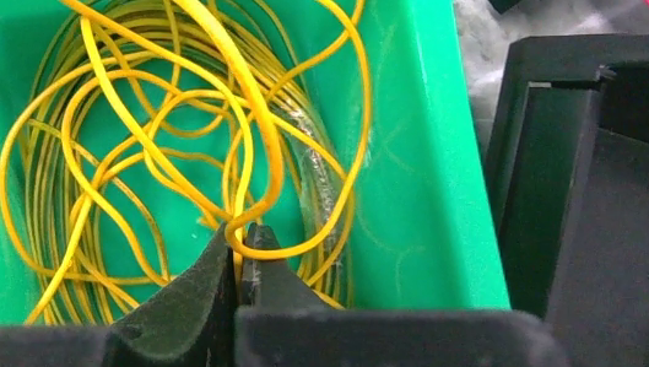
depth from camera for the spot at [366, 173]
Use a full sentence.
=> From the lens, the spot at [366, 173] is about 147 millimetres away.
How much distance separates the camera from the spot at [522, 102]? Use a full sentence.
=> From the lens, the spot at [522, 102] is about 169 millimetres away.
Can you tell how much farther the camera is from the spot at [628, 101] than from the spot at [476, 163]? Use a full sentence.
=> From the viewpoint, the spot at [628, 101] is farther than the spot at [476, 163] by approximately 68 millimetres.
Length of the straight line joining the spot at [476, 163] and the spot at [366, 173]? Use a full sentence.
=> Between the spot at [476, 163] and the spot at [366, 173], the distance is 40 millimetres.
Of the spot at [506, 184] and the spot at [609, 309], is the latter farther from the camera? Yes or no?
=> Yes.
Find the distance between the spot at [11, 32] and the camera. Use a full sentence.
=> The spot at [11, 32] is at a depth of 151 millimetres.
